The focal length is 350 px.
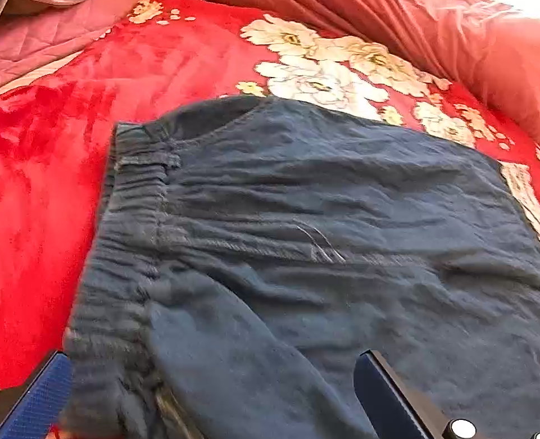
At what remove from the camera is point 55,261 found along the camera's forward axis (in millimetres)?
168

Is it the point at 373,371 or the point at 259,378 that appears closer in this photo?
the point at 373,371

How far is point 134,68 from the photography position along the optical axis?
0.341 m

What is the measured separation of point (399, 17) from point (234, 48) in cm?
33.0

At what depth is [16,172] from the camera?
0.206 m

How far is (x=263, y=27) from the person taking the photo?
48.7 centimetres

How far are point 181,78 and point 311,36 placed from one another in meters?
0.283

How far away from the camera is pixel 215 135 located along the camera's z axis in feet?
0.833

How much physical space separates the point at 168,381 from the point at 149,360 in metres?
0.014

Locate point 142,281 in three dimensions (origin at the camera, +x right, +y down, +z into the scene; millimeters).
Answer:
(-61, 29, 155)

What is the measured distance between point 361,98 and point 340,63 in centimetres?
10.1

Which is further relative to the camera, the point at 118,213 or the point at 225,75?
the point at 225,75

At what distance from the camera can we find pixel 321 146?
27.6 centimetres

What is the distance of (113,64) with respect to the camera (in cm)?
34.2

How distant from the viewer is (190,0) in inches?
20.48

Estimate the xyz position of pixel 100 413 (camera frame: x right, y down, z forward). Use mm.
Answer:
(-66, 77, 110)

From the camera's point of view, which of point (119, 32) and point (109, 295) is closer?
point (109, 295)
